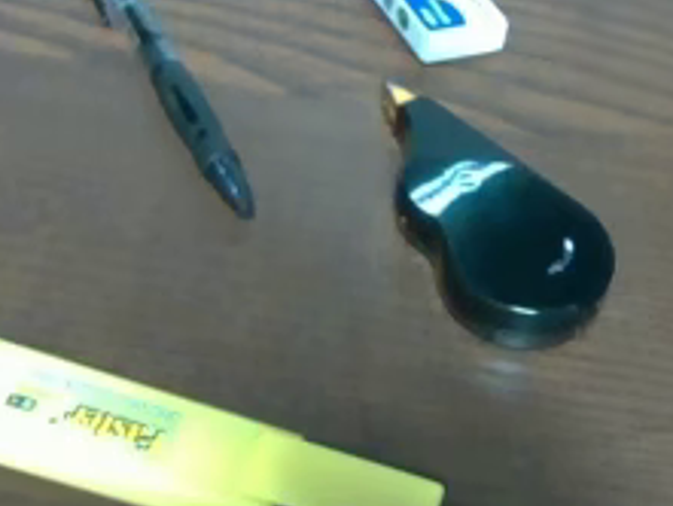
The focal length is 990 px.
d(the surface at (339, 208), the surface at (178, 41)): 8.2 cm.
the surface at (583, 205) camera distance: 26.5 cm.
depth to the surface at (178, 41): 32.3 cm.
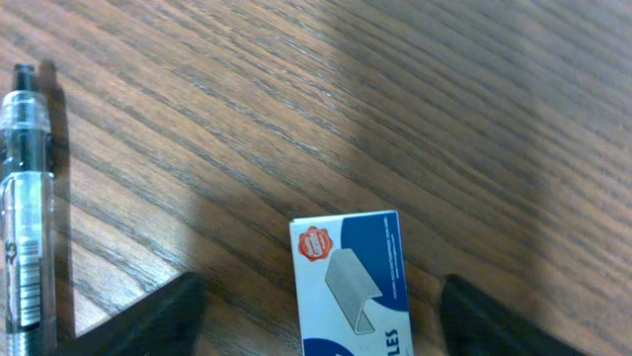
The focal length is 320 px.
d(the surface at (240, 154), the surface at (255, 245)): 2.9 cm.
the surface at (240, 154) camera distance: 10.4 cm.
depth to the surface at (31, 58): 10.3 cm.
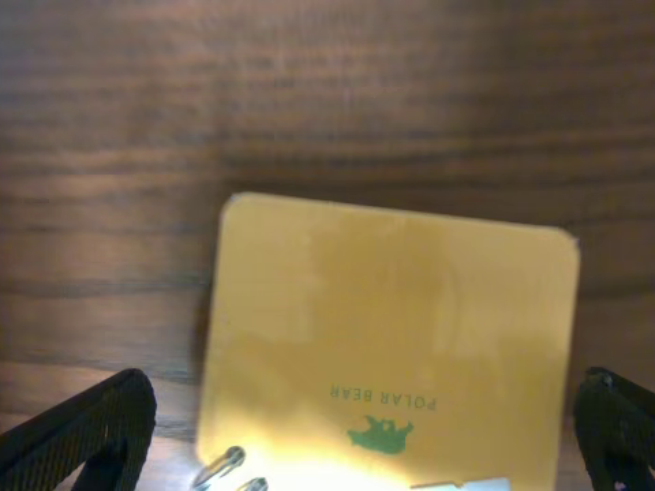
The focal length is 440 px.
d(the surface at (440, 246), the surface at (255, 197)): 4.4 cm.
the surface at (255, 197) camera distance: 10.4 cm.
depth to the surface at (453, 29): 10.9 cm.
